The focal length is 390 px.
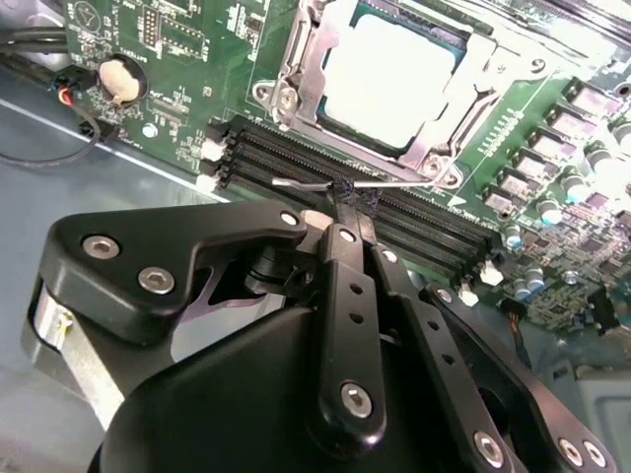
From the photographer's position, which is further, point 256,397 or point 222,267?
point 222,267

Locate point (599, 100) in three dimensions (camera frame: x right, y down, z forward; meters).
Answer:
(0.102, -0.048, 0.138)

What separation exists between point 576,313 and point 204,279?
21.1cm

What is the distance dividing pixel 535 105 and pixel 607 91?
0.91 inches

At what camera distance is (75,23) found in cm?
17.6

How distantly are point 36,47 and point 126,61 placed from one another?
0.201 ft

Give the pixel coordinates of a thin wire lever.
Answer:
(300, 185)

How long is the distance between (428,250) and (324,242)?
11.1 cm

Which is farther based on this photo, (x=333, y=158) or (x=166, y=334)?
(x=333, y=158)

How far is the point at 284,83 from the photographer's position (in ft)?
0.537

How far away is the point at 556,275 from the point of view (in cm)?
20.0

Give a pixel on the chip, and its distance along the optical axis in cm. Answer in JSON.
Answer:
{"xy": [389, 74], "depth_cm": 14.8}

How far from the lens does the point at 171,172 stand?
0.214 metres

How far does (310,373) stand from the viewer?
0.069 metres

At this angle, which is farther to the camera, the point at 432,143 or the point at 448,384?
the point at 432,143

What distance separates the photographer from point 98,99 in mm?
200

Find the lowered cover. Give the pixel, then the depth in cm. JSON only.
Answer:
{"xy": [301, 50], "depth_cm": 15.3}

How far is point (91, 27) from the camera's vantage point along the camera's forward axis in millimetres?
175

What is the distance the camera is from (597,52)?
133mm

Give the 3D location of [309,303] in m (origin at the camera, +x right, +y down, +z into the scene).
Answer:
(-0.001, 0.017, 0.099)
